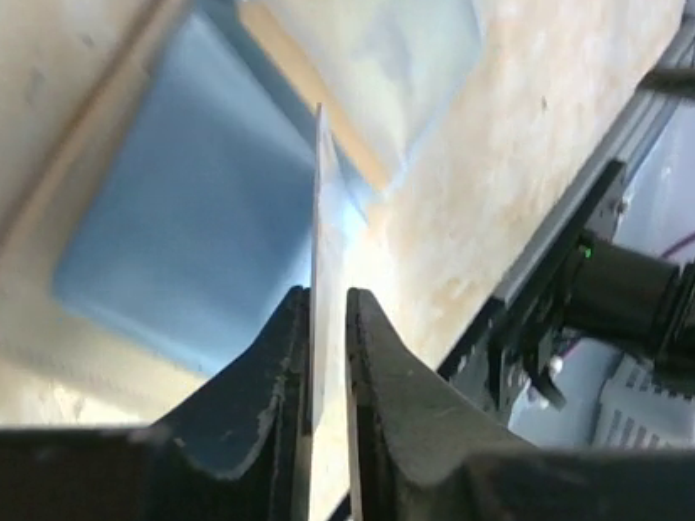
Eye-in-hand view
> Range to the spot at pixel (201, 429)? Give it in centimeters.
It's roughly 8.0 cm from the lens.
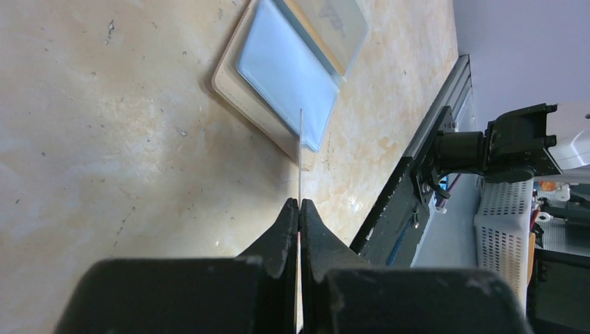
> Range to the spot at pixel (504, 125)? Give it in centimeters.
It's roughly 38.7 cm from the lens.
